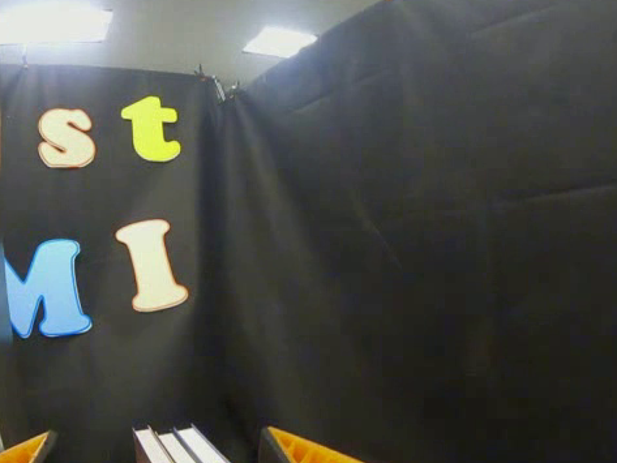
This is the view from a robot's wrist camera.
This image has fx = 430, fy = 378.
Say the depth of the spot at pixel 317,166.
Answer: 42.8 in
Say the depth of the spot at pixel 158,4.
Answer: 84.5 in
Say the depth of the spot at pixel 208,432.
Answer: 42.1 in
Say the depth of the spot at pixel 436,260.
Answer: 34.1 in
Say the depth of the spot at pixel 449,166.
Answer: 33.3 in
Say the depth of the spot at pixel 163,449.
Answer: 21.2 in
How far away does the spot at pixel 509,208 sit from the point where this was shot?
Answer: 30.0 in
